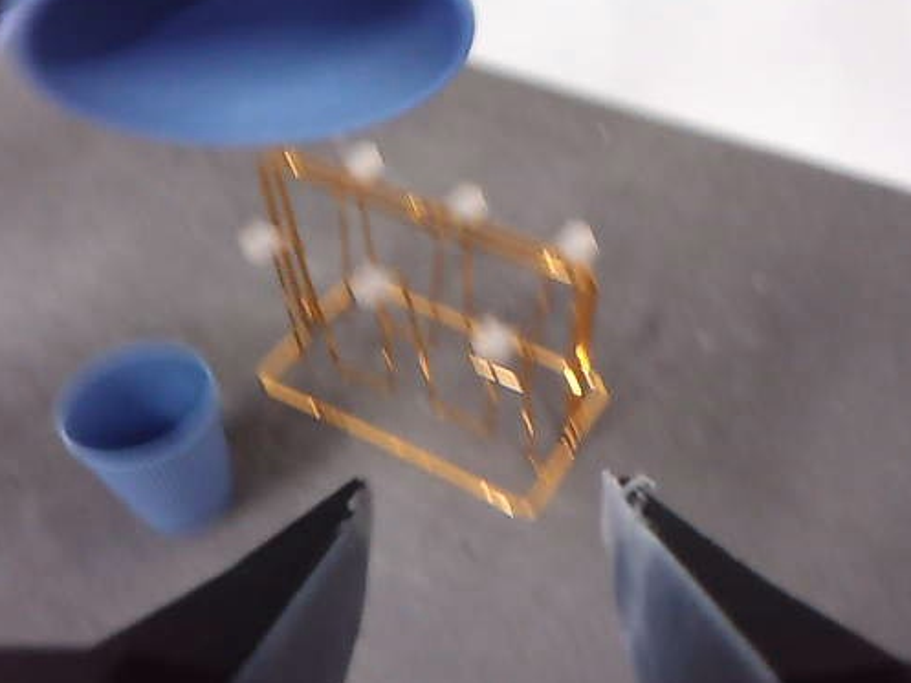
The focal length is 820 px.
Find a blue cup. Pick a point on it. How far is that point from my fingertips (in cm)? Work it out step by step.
Where the fingertips would meet: at (501, 499), depth ≈ 13.4 cm
Blue cup: at (140, 416), depth ≈ 50.5 cm
Ahead = object depth - fingertip depth = 50.5 - 13.4 = 37.1 cm
Right of the fingertips ≈ -22.0 cm
Down from the fingertips ≈ 2.1 cm
Total distance = sqrt(ahead^2 + right^2 + down^2) = sqrt(37.1^2 + (-22.0)^2 + 2.1^2) = 43.2 cm
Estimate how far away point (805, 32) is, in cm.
71.1
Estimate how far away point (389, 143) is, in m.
0.80
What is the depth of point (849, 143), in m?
0.76
